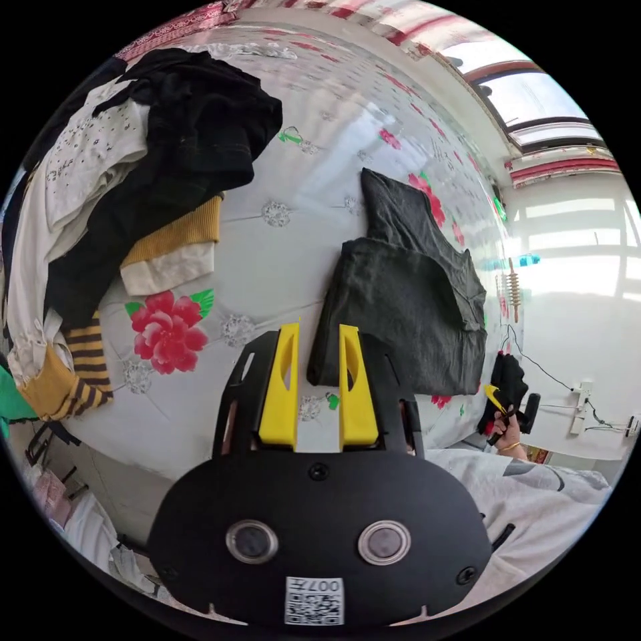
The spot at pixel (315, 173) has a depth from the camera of 8.6 inches.
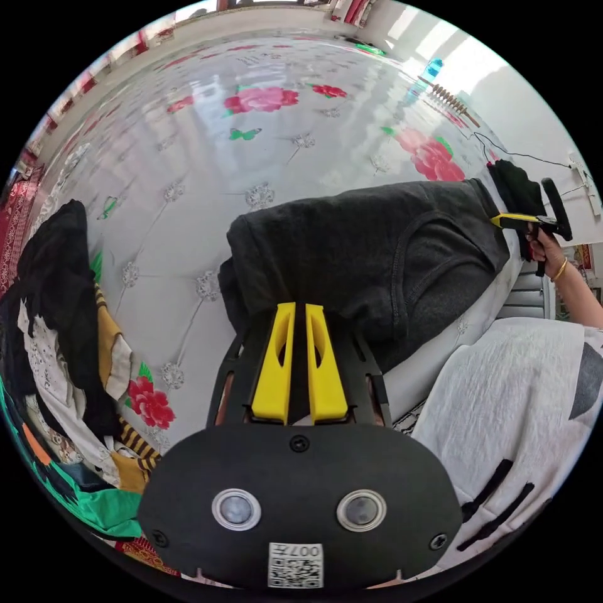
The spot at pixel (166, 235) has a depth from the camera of 6.7 inches.
